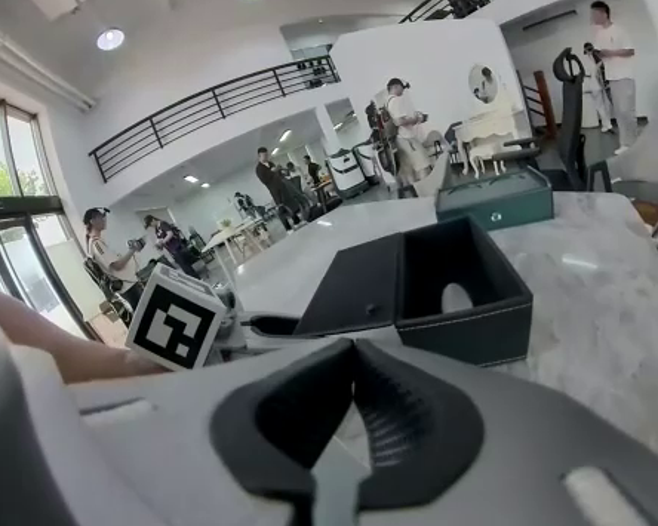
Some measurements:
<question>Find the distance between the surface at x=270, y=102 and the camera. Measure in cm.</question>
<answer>It's 439.7 cm away.</answer>
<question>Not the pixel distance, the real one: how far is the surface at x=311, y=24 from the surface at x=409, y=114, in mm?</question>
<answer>Straight line: 4525 mm.</answer>
